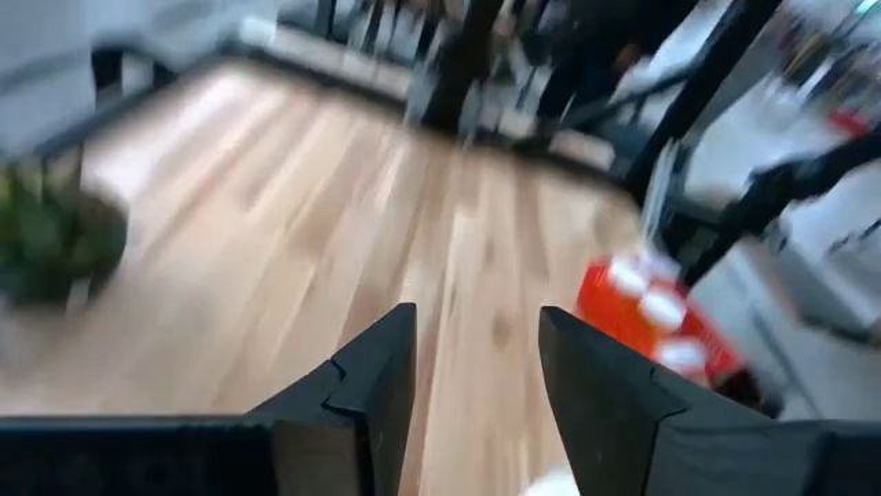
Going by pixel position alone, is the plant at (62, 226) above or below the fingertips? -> In the image, the plant at (62, 226) is above the fingertips.
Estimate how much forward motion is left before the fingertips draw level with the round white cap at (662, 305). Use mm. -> About 316mm along the axis.
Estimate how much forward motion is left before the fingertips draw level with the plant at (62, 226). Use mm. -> About 171mm along the axis.
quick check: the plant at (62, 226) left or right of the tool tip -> Left, that's it.
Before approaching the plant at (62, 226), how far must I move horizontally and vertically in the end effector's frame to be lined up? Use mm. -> You'd move 252mm left and 25mm down.
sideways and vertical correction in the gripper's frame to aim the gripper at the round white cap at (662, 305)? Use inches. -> Shift 8.5in right and 6.0in down.
